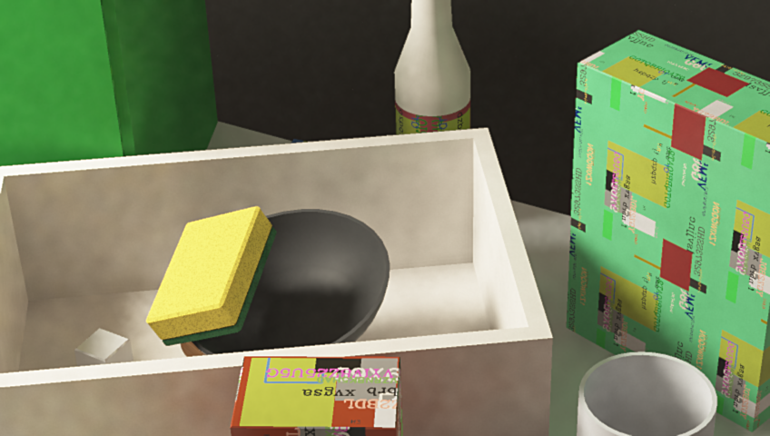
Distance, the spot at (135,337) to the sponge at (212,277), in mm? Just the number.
155
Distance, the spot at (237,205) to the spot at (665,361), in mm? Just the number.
360
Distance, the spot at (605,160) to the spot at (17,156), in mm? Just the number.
449
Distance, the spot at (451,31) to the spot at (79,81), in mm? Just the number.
287
